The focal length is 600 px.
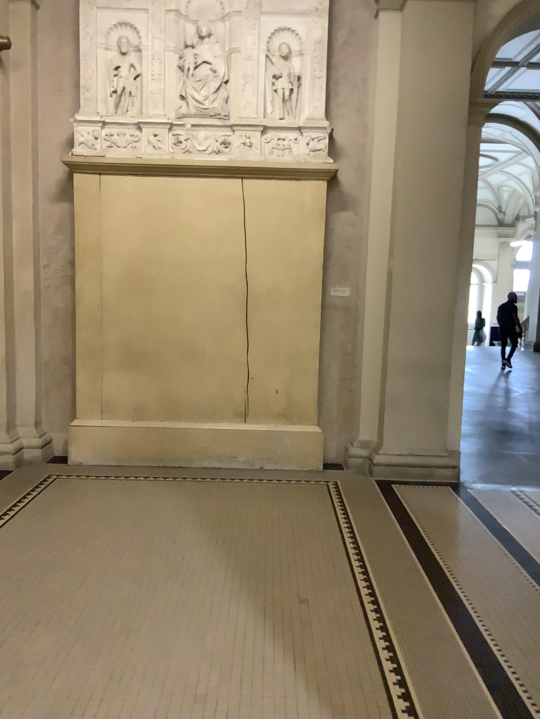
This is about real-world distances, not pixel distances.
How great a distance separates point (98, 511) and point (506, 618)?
2641 millimetres

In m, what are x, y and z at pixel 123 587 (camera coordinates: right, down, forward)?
(-0.76, 1.23, 3.12)

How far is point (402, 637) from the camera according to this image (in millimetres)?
2730

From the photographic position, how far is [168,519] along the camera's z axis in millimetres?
4023

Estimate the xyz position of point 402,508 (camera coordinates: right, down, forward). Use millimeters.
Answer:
(971, 1143, 4348)

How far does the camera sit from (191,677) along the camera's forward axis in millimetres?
2438

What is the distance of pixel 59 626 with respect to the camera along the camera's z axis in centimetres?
275

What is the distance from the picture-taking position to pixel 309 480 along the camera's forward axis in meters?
4.93

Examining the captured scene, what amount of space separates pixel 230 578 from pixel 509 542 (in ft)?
5.92

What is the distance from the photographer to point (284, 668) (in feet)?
8.21

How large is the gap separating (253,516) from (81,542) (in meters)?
1.14

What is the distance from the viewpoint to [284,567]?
134 inches

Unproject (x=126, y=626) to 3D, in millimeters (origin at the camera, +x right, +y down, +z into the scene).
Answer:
(-660, 1276, 2770)

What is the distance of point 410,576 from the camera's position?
3.32 metres

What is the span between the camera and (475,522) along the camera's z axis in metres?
4.12
